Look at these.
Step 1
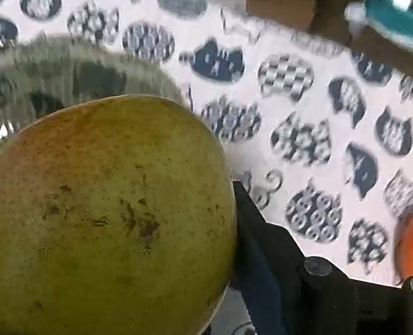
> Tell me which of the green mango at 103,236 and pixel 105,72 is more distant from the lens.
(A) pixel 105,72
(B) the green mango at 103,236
A
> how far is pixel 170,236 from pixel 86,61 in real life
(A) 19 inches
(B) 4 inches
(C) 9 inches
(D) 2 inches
C
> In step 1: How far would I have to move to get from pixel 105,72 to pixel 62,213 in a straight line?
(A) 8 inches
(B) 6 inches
A
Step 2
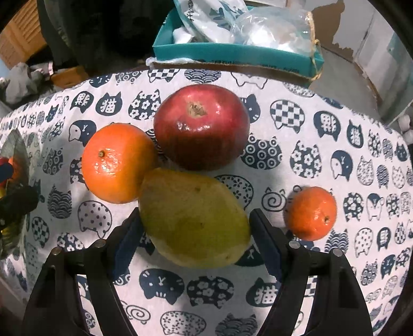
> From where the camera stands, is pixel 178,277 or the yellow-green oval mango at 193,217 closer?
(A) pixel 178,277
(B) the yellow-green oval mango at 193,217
B
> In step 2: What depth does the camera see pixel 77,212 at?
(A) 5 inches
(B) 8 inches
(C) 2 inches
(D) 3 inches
A
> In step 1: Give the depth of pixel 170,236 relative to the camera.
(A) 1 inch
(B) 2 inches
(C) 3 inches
C
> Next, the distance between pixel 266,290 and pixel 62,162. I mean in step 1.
2 inches
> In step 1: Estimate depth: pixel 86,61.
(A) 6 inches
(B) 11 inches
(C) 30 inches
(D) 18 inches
B
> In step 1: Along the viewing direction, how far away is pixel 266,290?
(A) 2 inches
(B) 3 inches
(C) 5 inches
B
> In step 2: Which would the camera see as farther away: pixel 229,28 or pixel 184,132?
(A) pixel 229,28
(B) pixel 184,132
A
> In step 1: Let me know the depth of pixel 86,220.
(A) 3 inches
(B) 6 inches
A
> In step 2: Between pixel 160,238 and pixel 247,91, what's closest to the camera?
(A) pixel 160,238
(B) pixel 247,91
A
